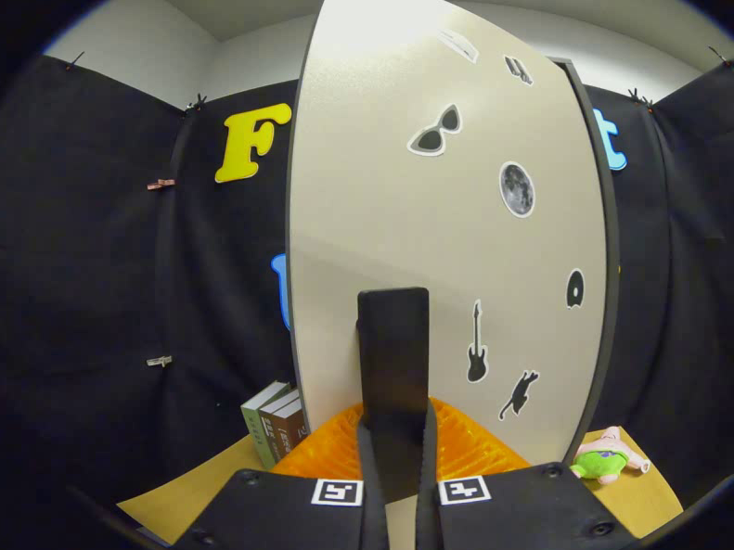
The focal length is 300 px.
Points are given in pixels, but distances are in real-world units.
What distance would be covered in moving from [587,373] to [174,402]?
4.094 ft

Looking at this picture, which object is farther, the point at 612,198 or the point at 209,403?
the point at 209,403

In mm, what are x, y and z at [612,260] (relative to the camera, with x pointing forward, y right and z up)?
(279, 293, 20)

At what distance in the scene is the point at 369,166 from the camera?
16.6 cm

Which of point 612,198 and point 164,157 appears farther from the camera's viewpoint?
point 164,157

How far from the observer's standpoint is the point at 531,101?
231 millimetres

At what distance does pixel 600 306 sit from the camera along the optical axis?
0.283 metres

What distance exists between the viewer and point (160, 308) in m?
0.899

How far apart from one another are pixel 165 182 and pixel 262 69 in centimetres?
64.4

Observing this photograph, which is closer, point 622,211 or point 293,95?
point 622,211

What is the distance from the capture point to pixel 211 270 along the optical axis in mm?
927

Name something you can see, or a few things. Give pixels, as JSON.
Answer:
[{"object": "cabinet door", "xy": [439, 231]}]

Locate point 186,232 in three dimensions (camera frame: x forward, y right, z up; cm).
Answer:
(92.9, -63.7, 16.6)

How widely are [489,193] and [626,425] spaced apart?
4.688 feet

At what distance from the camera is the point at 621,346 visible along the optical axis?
779 mm

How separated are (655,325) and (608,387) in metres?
0.329

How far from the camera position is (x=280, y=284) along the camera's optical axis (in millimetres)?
920

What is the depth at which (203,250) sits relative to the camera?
0.925 m
